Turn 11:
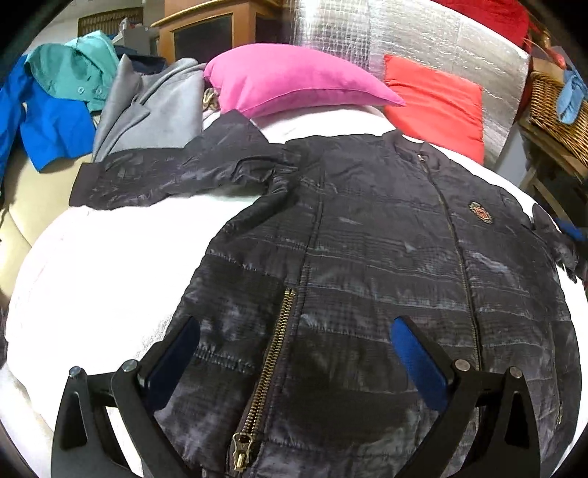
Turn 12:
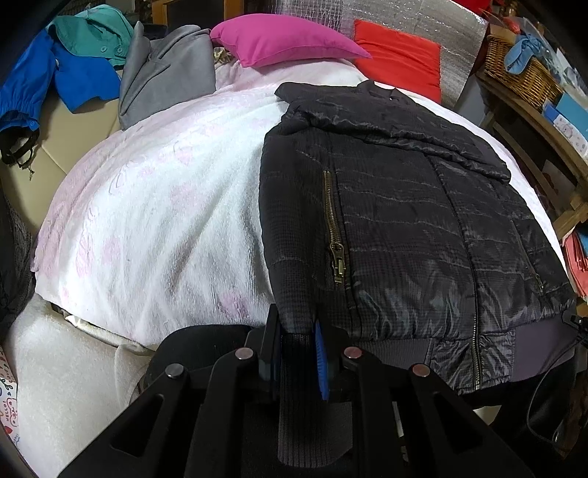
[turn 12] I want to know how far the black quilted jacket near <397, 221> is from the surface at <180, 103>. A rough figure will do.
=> 0.52 m.
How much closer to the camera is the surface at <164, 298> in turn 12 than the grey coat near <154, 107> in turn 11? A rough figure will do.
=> 0.18 m.
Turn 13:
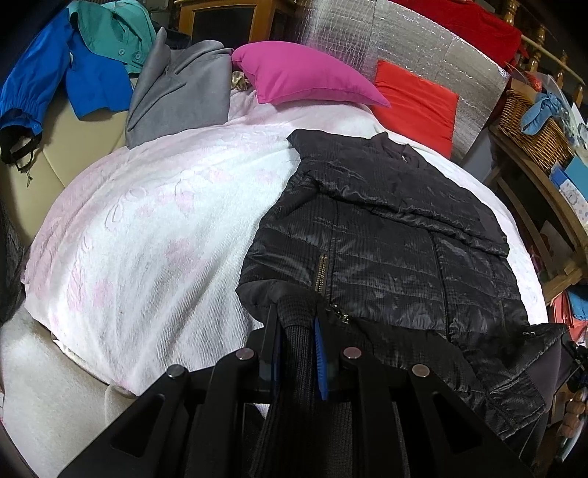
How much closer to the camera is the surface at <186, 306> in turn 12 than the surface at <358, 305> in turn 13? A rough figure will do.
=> 0.04 m.
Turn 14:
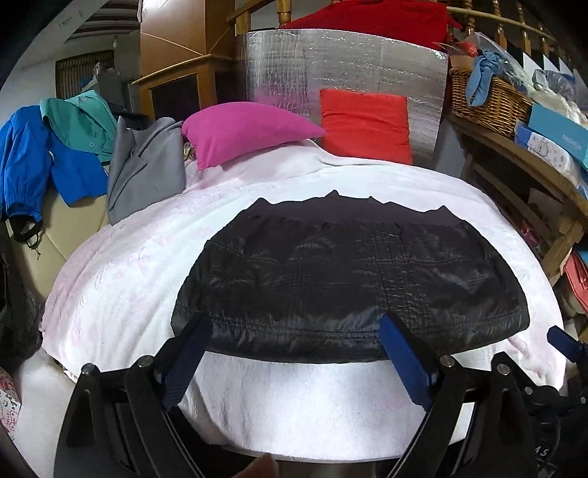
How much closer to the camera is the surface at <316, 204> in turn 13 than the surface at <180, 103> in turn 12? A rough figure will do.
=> 0.10 m.
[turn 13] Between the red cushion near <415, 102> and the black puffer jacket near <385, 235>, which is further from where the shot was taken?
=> The red cushion.
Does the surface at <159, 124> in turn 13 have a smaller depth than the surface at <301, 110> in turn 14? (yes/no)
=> Yes.
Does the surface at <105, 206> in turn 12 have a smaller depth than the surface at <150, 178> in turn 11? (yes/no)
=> Yes.
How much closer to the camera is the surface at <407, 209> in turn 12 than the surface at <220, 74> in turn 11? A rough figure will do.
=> 0.10 m.
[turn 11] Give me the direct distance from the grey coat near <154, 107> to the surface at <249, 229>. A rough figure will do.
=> 0.44 m.
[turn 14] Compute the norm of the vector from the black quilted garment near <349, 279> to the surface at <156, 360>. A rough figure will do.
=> 0.23 m.
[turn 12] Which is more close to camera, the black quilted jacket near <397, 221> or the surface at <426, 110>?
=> The black quilted jacket near <397, 221>.
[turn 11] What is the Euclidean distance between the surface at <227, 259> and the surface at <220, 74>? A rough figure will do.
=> 0.39 m.
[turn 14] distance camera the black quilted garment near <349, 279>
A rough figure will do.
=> 0.27 m.
